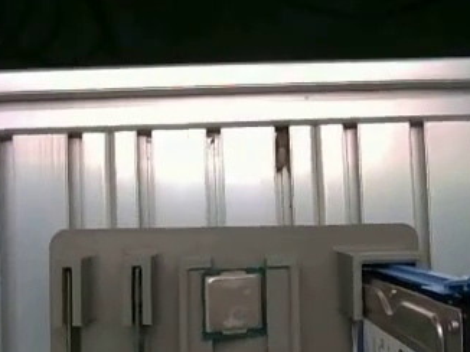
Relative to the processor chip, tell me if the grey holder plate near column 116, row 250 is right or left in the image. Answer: left
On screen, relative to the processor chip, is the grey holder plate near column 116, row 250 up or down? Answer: up
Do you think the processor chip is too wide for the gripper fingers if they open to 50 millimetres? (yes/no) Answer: no
